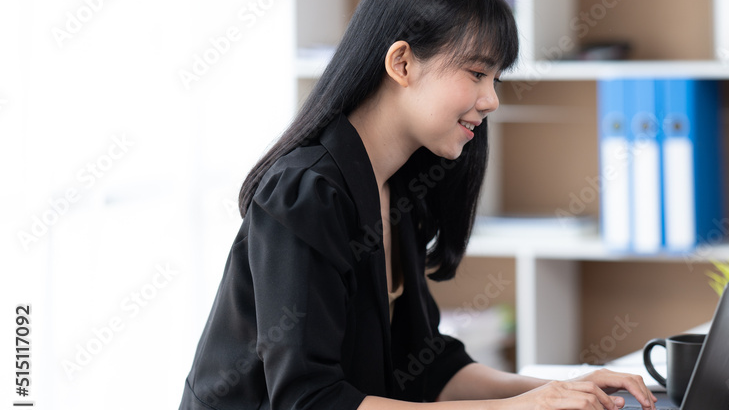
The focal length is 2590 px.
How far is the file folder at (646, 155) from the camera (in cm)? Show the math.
Opposite edges: (646, 79), (646, 252)
Physical span ~ 28.3 cm
Span in the image = 252 - 79 = 173 px
Depth = focal length * physical span / span in the image = 2590 * 28.3 / 173 = 423.7 cm
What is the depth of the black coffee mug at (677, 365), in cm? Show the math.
Opposite edges: (677, 334), (677, 406)
Physical span ~ 9.4 cm
Span in the image = 406 - 334 = 72 px
Depth = focal length * physical span / span in the image = 2590 * 9.4 / 72 = 338.1 cm
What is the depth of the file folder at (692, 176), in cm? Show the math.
Opposite edges: (692, 79), (692, 248)
Physical span ~ 27.6 cm
Span in the image = 248 - 79 = 169 px
Depth = focal length * physical span / span in the image = 2590 * 27.6 / 169 = 423.0 cm
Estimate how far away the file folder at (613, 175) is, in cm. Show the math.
Opposite edges: (614, 79), (614, 249)
Physical span ~ 27.9 cm
Span in the image = 249 - 79 = 170 px
Depth = focal length * physical span / span in the image = 2590 * 27.9 / 170 = 425.1 cm
